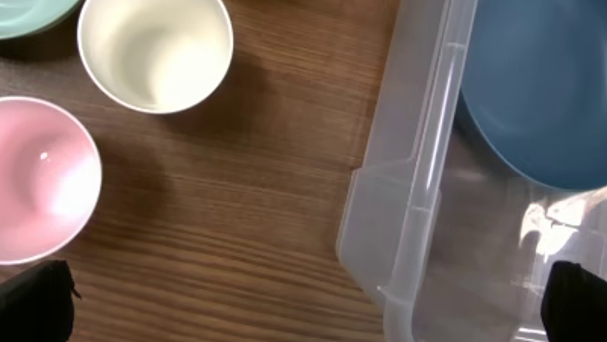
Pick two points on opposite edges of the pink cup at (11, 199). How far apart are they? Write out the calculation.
Actual size ≈ 7.8 cm
Edges: (11, 97), (11, 264)
Apparent size = 264 - 97 = 167 px
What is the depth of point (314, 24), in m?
0.361
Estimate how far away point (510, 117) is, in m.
0.392
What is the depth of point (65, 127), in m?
0.272
